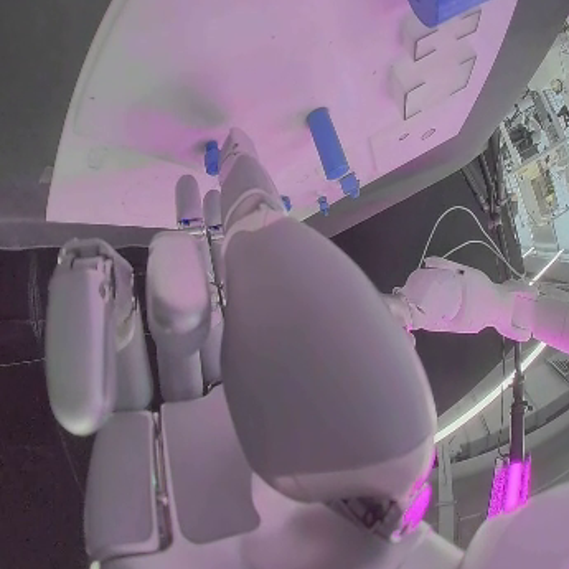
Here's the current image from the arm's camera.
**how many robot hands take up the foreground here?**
there's one robot hand in the foreground.

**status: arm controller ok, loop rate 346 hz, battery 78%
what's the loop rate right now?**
346 hz

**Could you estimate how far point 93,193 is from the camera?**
approx. 131 mm

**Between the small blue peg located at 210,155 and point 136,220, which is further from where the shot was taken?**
point 136,220

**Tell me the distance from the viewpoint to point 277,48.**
approx. 88 mm

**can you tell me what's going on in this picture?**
a grey robot hand is reaching over a pale, pinkish table with some blue objects on it, and another robot arm is visible off to the right.

